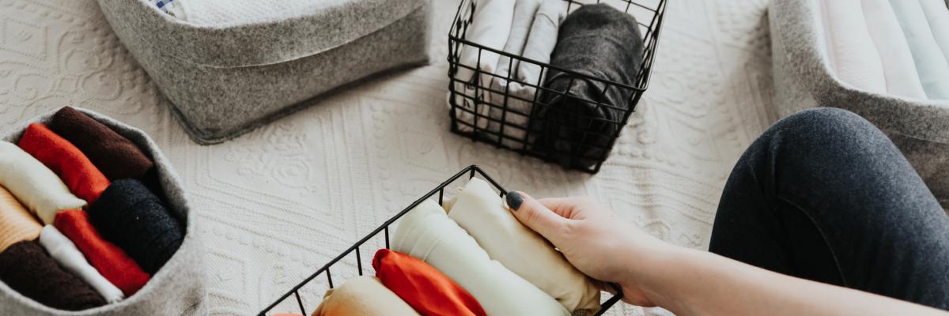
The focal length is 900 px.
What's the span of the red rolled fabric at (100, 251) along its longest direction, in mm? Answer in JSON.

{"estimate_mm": 99}

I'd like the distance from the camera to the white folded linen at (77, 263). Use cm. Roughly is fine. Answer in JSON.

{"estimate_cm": 79}

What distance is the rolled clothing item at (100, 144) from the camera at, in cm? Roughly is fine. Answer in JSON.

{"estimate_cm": 87}

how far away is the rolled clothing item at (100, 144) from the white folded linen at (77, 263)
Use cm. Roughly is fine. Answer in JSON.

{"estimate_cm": 14}

